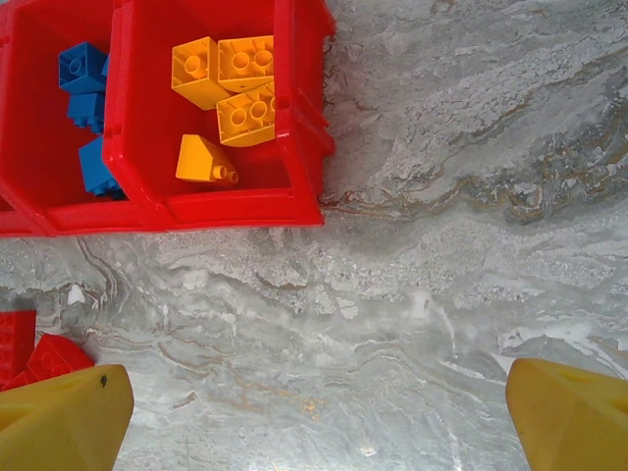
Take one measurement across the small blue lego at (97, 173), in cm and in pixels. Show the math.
Real size ≈ 4.5 cm
Edge pixels: (87, 144), (105, 195)
Size in pixels = √((105 − 87)² + (195 − 144)²) = 54 px
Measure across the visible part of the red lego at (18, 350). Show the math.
Real size ≈ 5.5 cm
Edge pixels: (18, 312), (18, 374)
Size in pixels = 374 − 312 = 62 px
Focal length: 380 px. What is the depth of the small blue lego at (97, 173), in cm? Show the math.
Distance from the camera = focal length × real size ÷ size in pixels = 380 × 4.5 ÷ 54 = 31.7 cm
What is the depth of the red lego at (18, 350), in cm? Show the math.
Distance from the camera = focal length × real size ÷ size in pixels = 380 × 5.5 ÷ 62 = 33.7 cm
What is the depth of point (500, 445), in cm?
21.1
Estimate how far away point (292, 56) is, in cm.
19.9
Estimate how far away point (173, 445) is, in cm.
29.0
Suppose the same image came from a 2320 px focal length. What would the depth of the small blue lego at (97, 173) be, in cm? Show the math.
Distance from the camera = focal length × real size ÷ size in pixels = 2320 × 4.5 ÷ 54 = 193.3 cm
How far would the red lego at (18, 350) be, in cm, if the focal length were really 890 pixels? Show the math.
Distance from the camera = focal length × real size ÷ size in pixels = 890 × 5.5 ÷ 62 = 79.0 cm
